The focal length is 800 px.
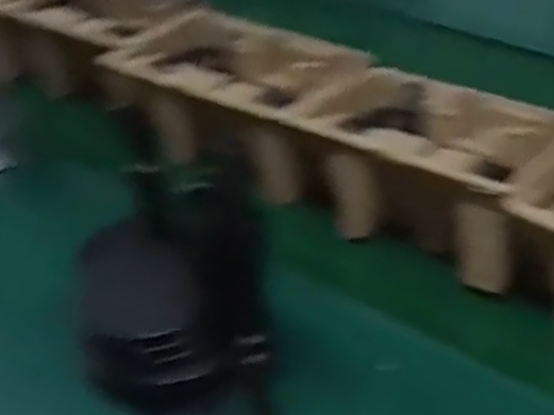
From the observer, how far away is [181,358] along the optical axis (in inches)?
21.84

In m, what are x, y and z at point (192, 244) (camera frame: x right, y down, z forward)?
(-0.056, 0.026, 0.554)

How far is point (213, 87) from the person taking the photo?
0.76 m

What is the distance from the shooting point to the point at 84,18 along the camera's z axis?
95.2 centimetres

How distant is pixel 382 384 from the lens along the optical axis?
1.750ft

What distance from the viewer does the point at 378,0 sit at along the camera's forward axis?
1.34m

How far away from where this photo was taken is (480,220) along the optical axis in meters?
0.61

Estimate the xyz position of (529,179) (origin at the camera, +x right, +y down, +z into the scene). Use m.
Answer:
(0.191, -0.021, 0.596)

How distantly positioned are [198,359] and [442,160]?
0.774 feet

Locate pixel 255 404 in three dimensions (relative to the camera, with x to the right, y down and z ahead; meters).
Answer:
(-0.014, 0.133, 0.535)

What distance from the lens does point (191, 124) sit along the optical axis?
81.5cm

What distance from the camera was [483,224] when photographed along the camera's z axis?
1.987 feet

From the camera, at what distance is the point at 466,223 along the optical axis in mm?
614
